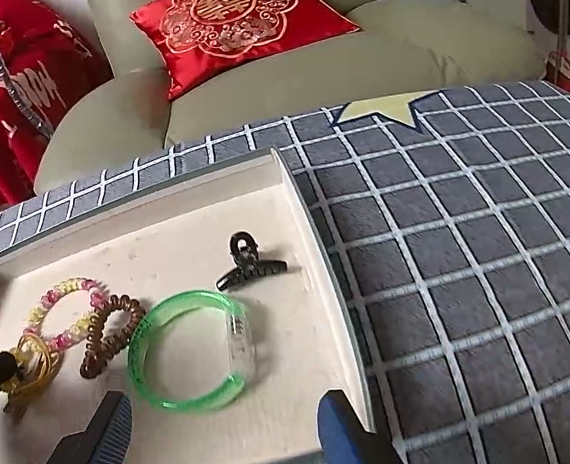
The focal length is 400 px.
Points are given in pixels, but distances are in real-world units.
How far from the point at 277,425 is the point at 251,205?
0.542ft

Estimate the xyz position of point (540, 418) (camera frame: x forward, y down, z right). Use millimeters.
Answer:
(154, 85, 136)

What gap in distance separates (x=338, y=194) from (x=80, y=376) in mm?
219

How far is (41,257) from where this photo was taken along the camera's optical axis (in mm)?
295

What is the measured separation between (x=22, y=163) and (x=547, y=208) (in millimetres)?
896

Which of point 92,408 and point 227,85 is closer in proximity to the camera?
point 92,408

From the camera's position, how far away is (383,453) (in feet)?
0.265

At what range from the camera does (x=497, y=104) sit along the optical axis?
1.124 feet

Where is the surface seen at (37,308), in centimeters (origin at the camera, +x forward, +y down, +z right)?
(25.7, 5.4, -19.0)

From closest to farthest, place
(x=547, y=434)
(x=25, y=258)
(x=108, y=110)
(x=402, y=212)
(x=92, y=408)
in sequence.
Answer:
1. (x=547, y=434)
2. (x=92, y=408)
3. (x=402, y=212)
4. (x=25, y=258)
5. (x=108, y=110)

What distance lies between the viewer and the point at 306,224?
24.2 centimetres

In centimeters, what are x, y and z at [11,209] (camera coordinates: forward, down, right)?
(39.0, -4.0, -32.0)

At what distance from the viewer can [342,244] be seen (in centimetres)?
25.5

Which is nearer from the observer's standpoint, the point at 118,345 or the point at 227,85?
the point at 118,345

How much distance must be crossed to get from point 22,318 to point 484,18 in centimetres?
89.2

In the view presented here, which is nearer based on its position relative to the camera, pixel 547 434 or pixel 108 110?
pixel 547 434

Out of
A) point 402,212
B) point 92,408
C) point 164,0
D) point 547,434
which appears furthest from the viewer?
point 164,0

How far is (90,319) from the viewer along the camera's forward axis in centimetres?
22.7

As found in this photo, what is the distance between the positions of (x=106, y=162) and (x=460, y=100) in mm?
488

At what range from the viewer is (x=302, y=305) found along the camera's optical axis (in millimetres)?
226

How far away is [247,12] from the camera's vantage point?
2.452 feet

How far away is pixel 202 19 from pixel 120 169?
54.2 centimetres

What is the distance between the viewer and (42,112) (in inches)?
34.79
